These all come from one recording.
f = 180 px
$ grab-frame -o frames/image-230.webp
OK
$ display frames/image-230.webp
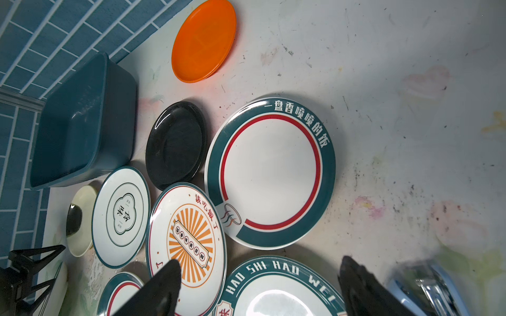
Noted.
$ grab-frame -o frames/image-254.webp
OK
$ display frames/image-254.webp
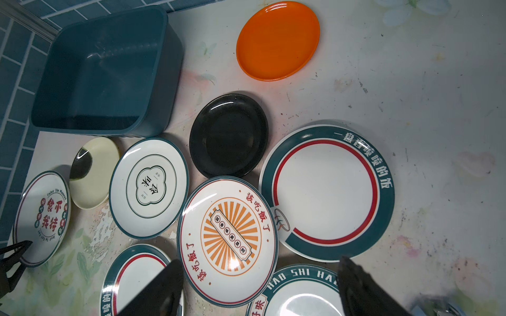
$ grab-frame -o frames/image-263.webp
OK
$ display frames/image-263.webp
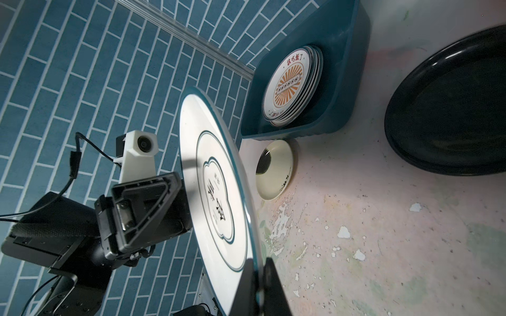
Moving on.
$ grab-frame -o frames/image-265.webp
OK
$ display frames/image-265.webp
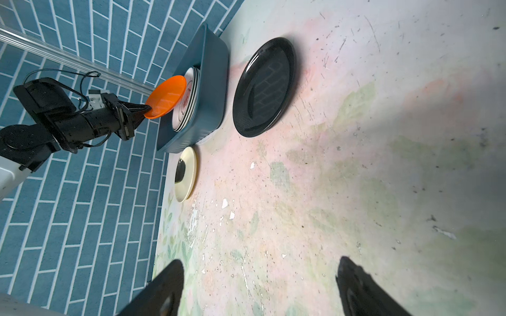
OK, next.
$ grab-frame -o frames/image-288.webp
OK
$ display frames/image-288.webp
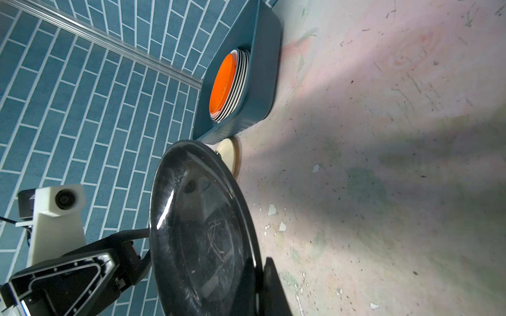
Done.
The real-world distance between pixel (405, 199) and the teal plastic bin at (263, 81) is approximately twenty-six centimetres.
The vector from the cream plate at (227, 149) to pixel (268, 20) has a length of twenty-eight centimetres.
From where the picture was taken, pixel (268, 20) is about thirty-four centimetres away.
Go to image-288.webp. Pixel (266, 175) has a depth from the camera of thirty-two centimetres.
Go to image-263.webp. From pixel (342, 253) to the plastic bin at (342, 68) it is twenty-seven centimetres.
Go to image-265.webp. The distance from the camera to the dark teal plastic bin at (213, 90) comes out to thirty-eight centimetres.
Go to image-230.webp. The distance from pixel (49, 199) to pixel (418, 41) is ninety-five centimetres.
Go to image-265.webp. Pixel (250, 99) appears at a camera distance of thirty-two centimetres.
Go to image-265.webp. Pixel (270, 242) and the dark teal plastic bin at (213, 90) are thirty-one centimetres apart.
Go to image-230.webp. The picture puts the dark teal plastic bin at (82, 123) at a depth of fifty-three centimetres.
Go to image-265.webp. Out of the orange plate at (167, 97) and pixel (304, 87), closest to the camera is pixel (304, 87).
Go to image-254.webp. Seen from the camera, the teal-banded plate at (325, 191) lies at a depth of twenty-seven centimetres.
